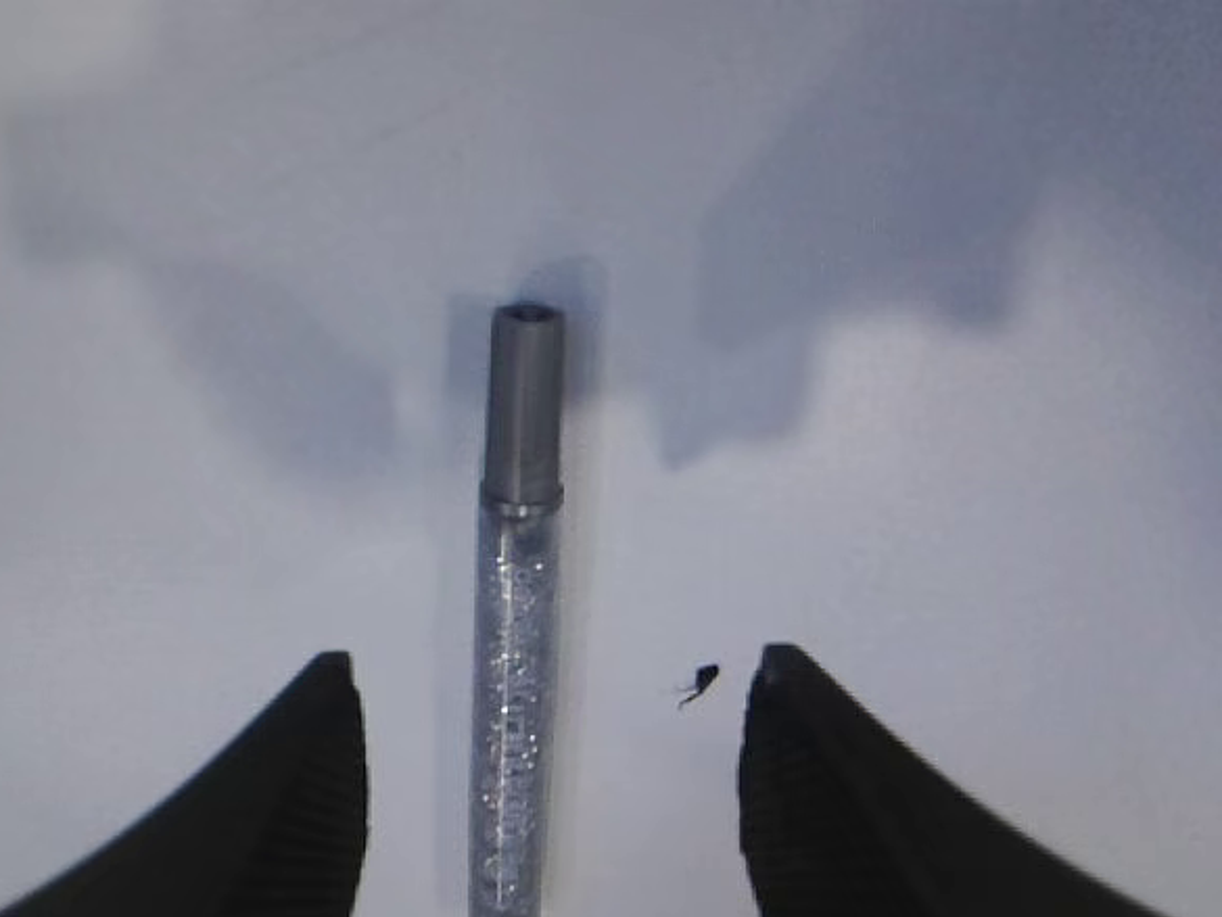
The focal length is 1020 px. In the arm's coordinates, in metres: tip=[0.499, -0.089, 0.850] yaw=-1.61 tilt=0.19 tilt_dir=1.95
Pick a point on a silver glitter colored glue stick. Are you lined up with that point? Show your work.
Silver glitter colored glue stick: pixel (519, 625)
Spot straight below the gripper: (601, 448)
Error right in the picture ~ -0.012 m
Error up in the picture ~ -0.027 m
Picture right, in the arm's axes = (cos(yaw), sin(yaw)) = (cos(-1.61), sin(-1.61)) = (-0.039, -0.999)
Picture up, in the arm's axes = (-sin(yaw), cos(yaw)) = (0.999, -0.039)
Move = error right * picture right + error up * picture up = -0.012 * (-0.039, -0.999) + (-0.027) * (0.999, -0.039) = (-0.027, 0.013) m
Target = tip + move = (0.499, -0.089) + (-0.027, 0.013) = (0.472, -0.076) m
Length of the move = sqrt((-0.027)**2 + 0.013**2) = 0.030 m
Lined up (within 0.02 m)? 0.030 >= 0.02, so no
